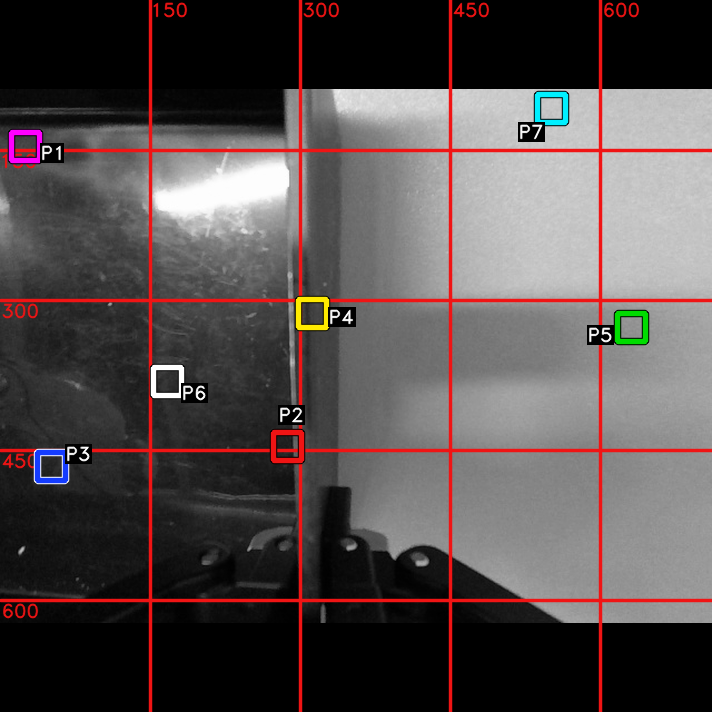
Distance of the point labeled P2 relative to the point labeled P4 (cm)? 11.4
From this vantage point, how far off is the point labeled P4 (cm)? 8.7
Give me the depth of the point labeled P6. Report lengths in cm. 18.8
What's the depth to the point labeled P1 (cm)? 17.0
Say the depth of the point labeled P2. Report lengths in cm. 18.8
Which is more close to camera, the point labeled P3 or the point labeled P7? point labeled P7
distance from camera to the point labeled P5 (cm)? 15.4
